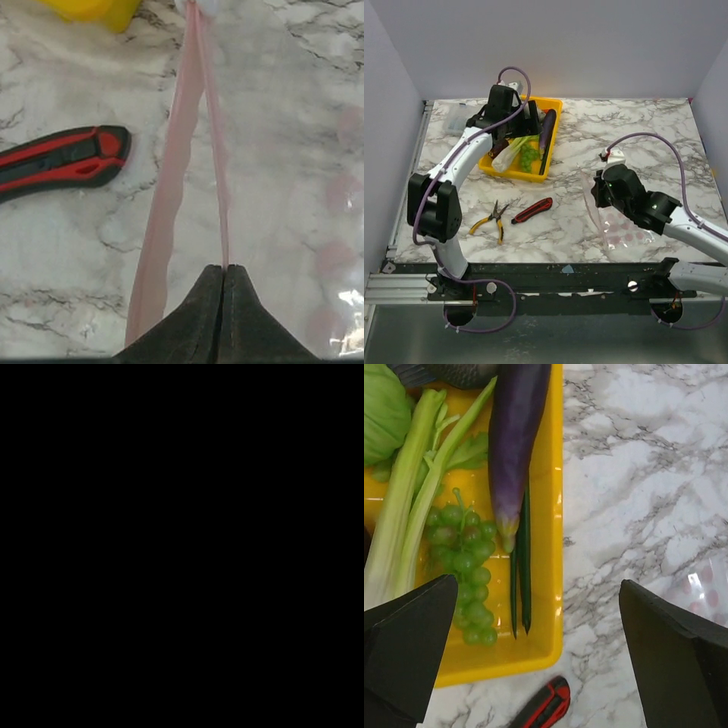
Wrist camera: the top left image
please estimate depth for the pink zipper @ (214,148)
Tell me briefly.

Roughly 31.8 centimetres.

how far apart the surface at (336,285) and the pink zipper @ (214,148)
Tell me briefly.

I'd say 11.7 centimetres.

How far does the camera sit from the surface at (279,336)? Tell me briefly.

Roughly 8.7 centimetres from the viewpoint.

the depth at the surface at (22,4)? Tell me briefly.

That's 37.8 centimetres.

Roughly how far is the surface at (15,220) from the surface at (288,48) in the actual scene? Tell me briefly.

Just about 22.2 centimetres.

